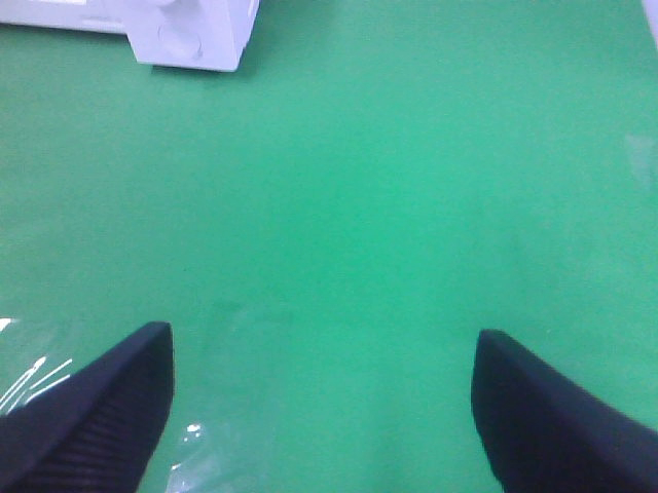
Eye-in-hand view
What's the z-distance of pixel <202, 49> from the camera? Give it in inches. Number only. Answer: 17.2
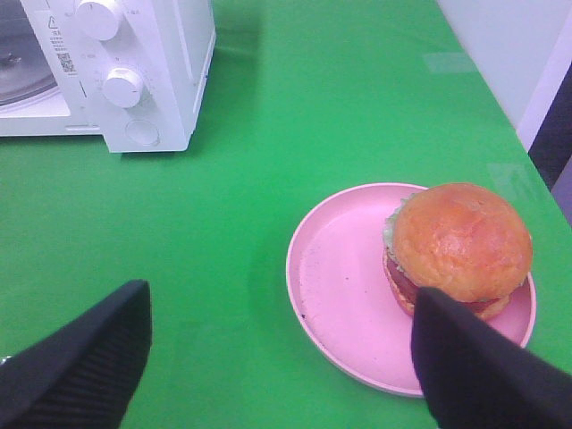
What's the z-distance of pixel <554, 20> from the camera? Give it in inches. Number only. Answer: 18.3
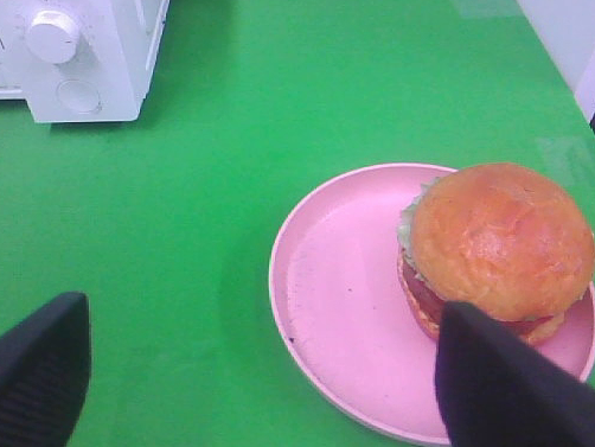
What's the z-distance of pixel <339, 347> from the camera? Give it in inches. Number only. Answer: 15.0
